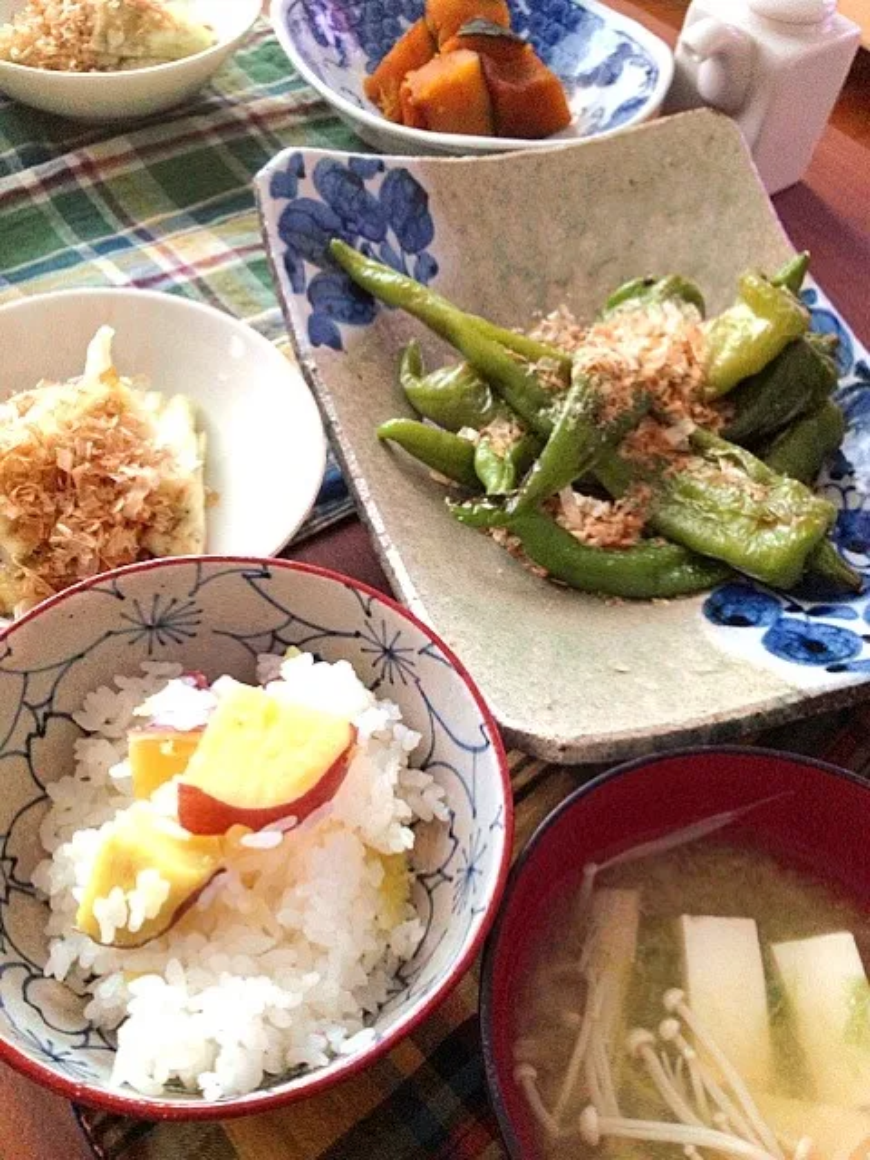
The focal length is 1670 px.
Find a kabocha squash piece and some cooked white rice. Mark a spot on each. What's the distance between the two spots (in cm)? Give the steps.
Kabocha squash piece: pixel (399, 67), depth ≈ 65.0 cm
Cooked white rice: pixel (251, 919), depth ≈ 37.6 cm
Difference in the image plane ≈ 27.7 cm
Depth difference = 65.0 − 37.6 = 27.4 cm
Straight-line distance = √(difference in the image plane² + depth difference²) = √(27.7² + 27.4²) = 39.0 cm
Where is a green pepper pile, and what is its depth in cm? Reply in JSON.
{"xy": [582, 437], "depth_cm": 49.5}
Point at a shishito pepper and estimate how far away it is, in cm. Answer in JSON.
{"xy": [599, 562], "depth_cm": 48.7}
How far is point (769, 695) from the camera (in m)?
0.440
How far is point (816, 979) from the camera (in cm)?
39.6
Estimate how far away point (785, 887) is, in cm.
41.0
